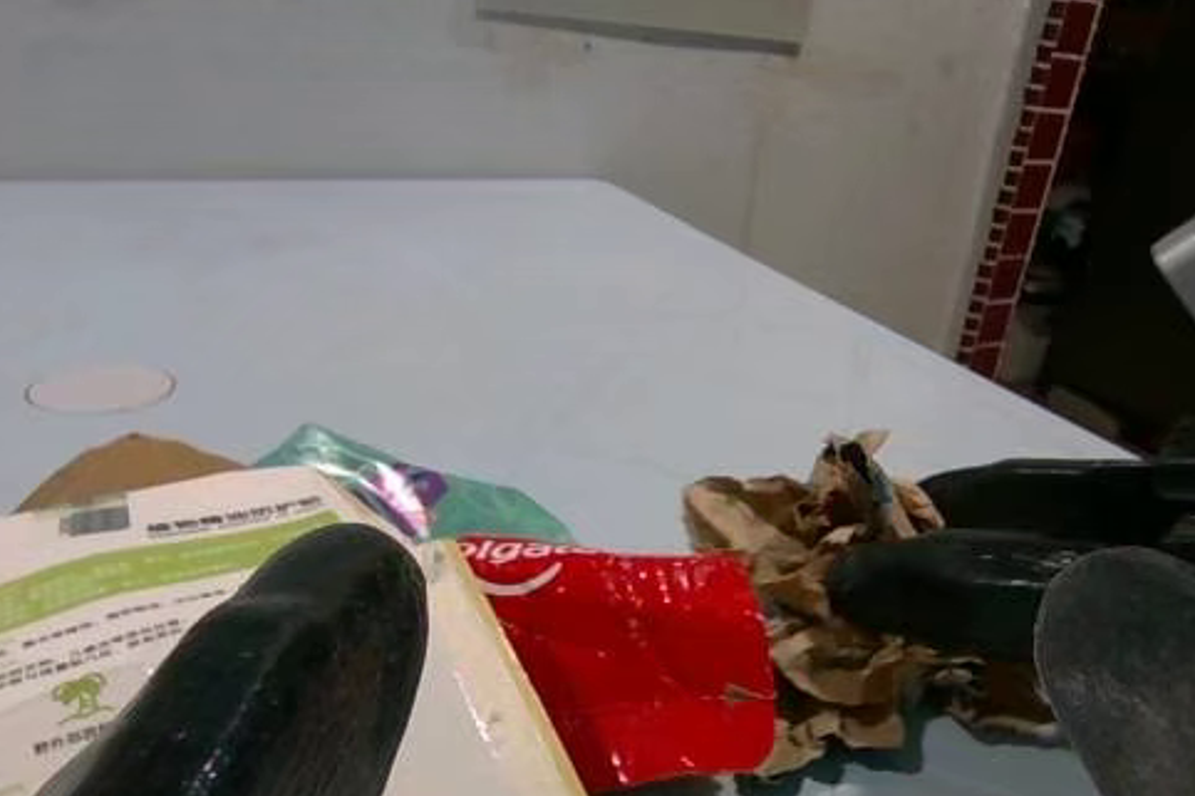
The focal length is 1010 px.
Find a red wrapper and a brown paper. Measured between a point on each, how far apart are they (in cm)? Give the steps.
Red wrapper: pixel (640, 650), depth ≈ 22.1 cm
Brown paper: pixel (844, 678), depth ≈ 23.3 cm
Difference in the image plane ≈ 4.8 cm
Depth difference = 23.3 − 22.1 = 1.2 cm
Distance = √(difference in the image plane² + depth difference²) = √(4.8² + 1.2²) = 4.9 cm
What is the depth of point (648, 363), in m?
0.465
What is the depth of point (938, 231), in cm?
104.1
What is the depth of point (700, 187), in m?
0.897
